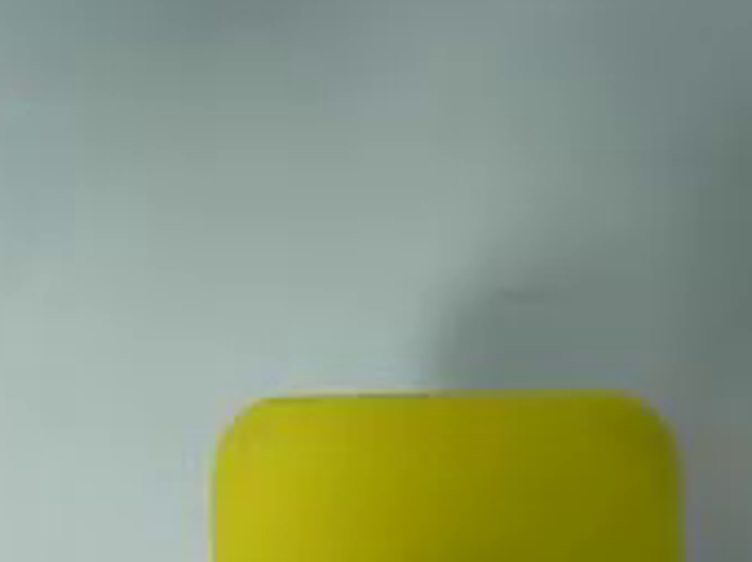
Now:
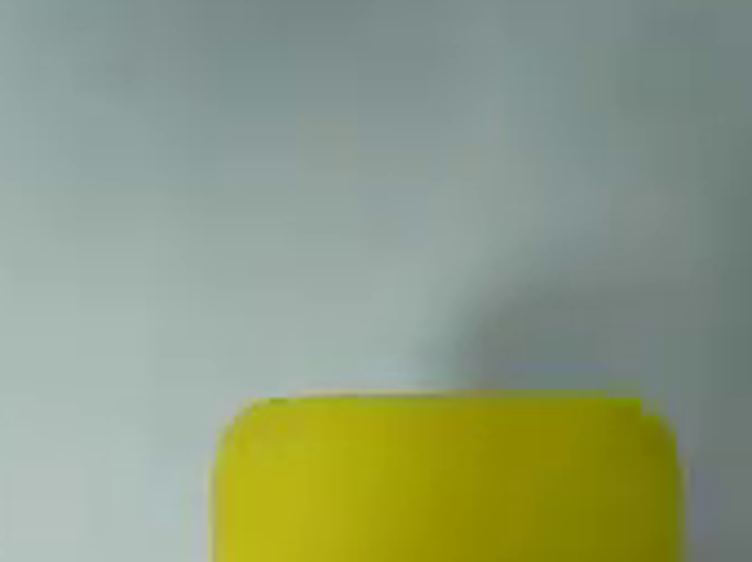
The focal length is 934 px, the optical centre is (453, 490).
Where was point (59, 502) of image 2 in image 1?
[48, 479]
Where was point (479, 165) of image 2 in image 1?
[433, 123]
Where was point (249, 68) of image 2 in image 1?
[204, 48]
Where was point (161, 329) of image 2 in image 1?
[136, 304]
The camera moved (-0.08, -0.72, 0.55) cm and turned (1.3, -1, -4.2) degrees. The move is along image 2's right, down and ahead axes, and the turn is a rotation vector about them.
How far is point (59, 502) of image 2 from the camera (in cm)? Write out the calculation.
Same point in image 1: (48, 479)
Lens distortion: too large to triangulate
Estimated depth ≈ 19.1 cm
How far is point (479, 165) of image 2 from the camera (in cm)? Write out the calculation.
Same point in image 1: (433, 123)
Lens distortion: too large to triangulate
Estimated depth ≈ 19.0 cm
